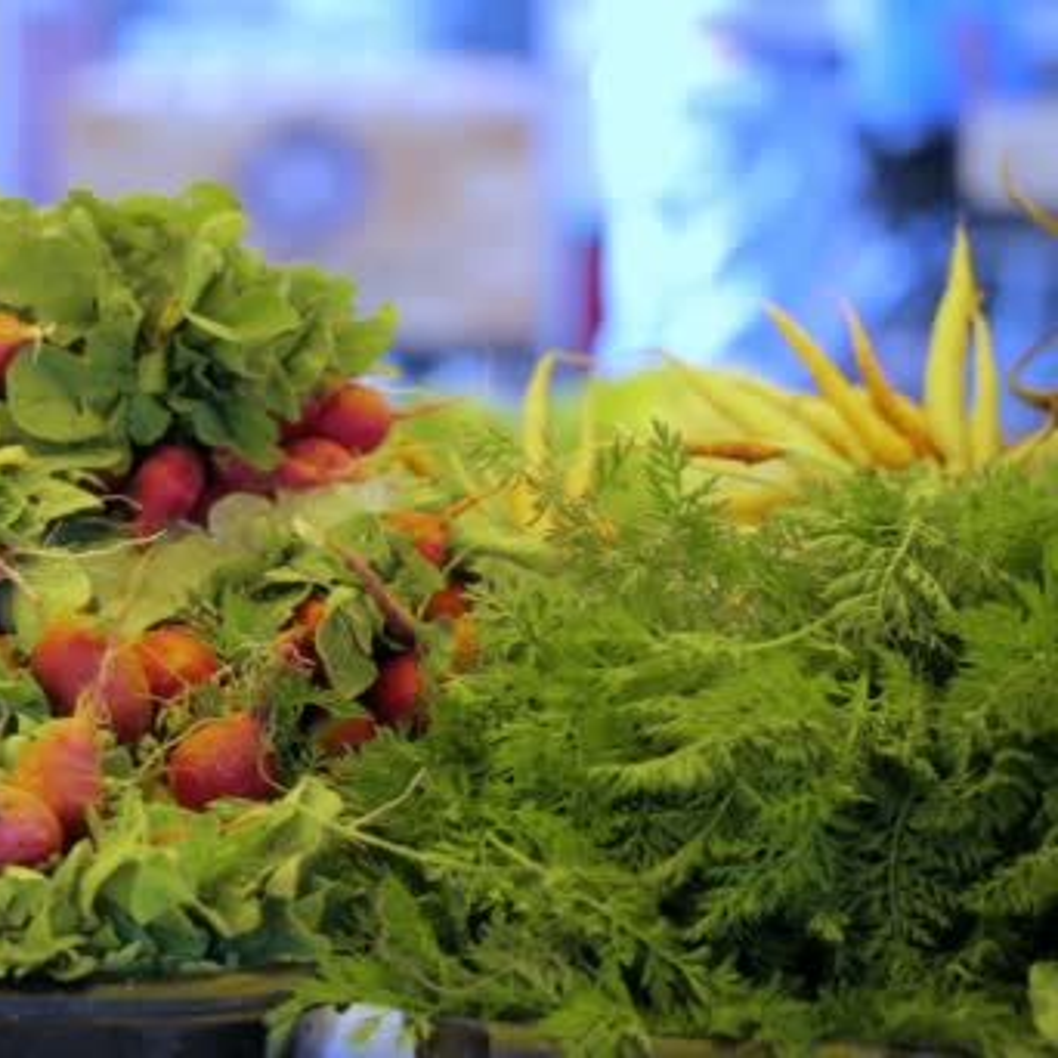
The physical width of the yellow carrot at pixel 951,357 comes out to 0.02 m.
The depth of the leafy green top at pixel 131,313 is 1.68 m.
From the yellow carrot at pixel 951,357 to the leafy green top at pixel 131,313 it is 0.64 m.
